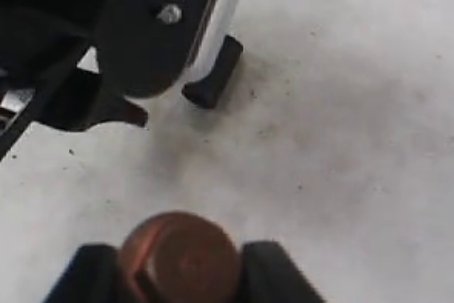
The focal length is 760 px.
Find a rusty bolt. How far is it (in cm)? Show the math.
Location: (179, 260)
Endpoints: (122, 281), (240, 281)
Span in the image = 240 - 122 = 118 px
Physical span: about 1.7 cm
Depth = focal length * physical span / span in the image = 760 * 1.7 / 118 = 10.9 cm
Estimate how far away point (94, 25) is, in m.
0.198
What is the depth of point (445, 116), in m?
0.338
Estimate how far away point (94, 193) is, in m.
0.357
